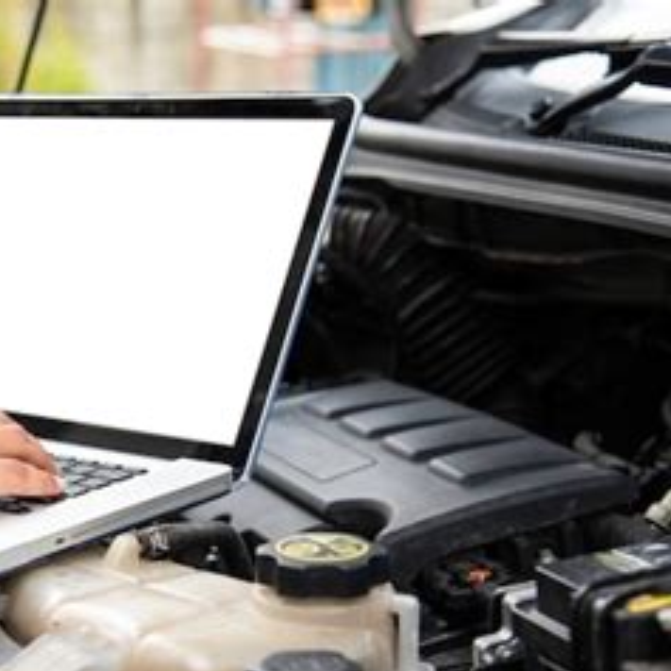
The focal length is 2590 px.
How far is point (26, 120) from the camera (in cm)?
183.3
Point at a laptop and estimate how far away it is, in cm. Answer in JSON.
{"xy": [100, 307], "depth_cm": 172.7}
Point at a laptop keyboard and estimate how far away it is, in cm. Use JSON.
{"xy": [72, 482], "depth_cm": 162.4}
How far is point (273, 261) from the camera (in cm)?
163.6
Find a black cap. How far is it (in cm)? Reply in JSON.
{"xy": [321, 564], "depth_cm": 144.6}
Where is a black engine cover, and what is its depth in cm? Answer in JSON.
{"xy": [409, 477], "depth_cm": 169.3}
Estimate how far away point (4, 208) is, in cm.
181.4
